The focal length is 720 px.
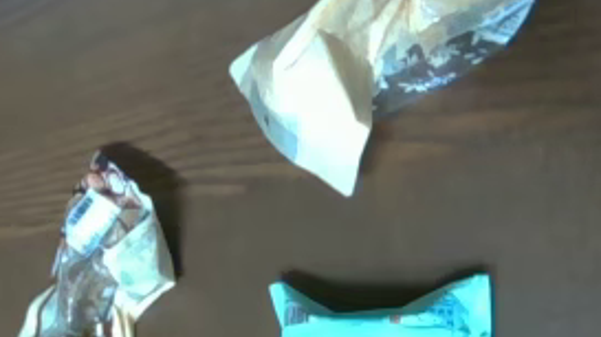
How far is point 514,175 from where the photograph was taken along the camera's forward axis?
1.374 ft

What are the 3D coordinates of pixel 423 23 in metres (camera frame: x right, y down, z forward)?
(0.070, -0.084, 0.435)

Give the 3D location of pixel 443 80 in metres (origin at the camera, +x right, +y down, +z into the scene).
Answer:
(0.083, -0.052, 0.444)

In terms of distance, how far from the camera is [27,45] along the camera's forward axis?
1.938 feet

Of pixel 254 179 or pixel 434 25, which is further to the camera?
pixel 254 179

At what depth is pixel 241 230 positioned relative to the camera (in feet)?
1.554

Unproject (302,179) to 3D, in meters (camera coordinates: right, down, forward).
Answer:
(0.000, 0.007, 0.465)

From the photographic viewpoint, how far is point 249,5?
1.682 ft

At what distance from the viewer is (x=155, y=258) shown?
0.450 meters

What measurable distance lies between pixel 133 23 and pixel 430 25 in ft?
0.781

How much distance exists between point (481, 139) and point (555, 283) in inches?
3.50

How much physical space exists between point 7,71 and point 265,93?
0.928 ft

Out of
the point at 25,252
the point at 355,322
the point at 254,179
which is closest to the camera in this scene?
the point at 355,322

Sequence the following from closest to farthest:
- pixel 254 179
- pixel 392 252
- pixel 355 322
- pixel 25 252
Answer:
pixel 355 322, pixel 392 252, pixel 254 179, pixel 25 252

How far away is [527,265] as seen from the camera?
0.405 meters

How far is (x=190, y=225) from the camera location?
48.8 centimetres

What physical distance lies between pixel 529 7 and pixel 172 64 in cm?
24.3

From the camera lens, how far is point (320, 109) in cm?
40.6

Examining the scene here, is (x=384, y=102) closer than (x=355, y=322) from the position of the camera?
No

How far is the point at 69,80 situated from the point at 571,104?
0.366 meters

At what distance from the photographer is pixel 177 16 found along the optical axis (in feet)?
1.755

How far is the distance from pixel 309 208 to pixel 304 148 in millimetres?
51

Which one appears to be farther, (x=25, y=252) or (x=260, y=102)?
(x=25, y=252)
